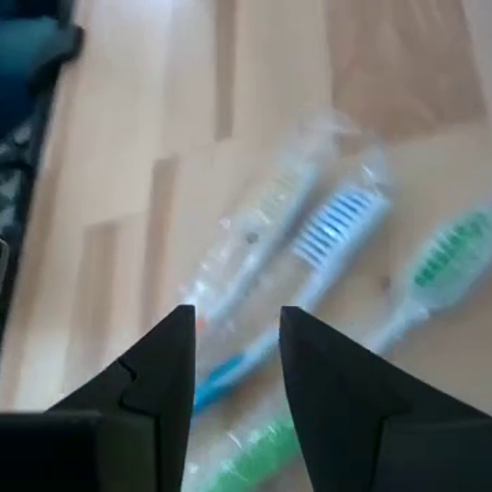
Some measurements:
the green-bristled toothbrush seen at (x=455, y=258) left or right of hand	right
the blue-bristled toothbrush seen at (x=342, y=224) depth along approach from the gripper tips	0.04 metres
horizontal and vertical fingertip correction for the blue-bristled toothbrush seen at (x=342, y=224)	0.04 metres to the right, 0.01 metres up
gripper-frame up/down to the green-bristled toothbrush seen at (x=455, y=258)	0.01 metres up
